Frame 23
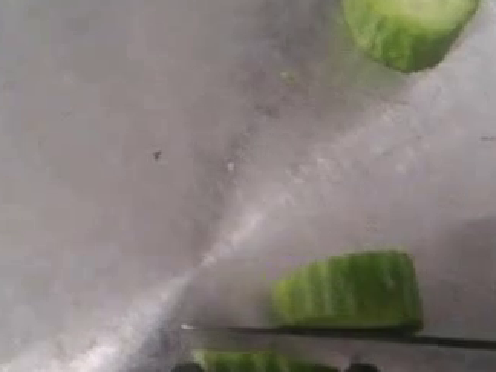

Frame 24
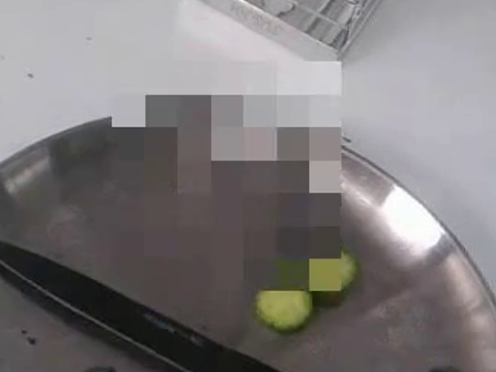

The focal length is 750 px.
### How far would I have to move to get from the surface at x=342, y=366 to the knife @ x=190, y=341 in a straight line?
Approximately 0.067 m.

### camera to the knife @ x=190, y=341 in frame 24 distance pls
It's roughly 0.316 m from the lens.

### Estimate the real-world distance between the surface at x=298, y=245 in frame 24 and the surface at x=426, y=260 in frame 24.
Close to 0.062 m.

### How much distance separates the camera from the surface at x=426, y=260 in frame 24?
Maybe 0.358 m.

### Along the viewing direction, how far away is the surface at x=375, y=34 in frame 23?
0.150 m or so.

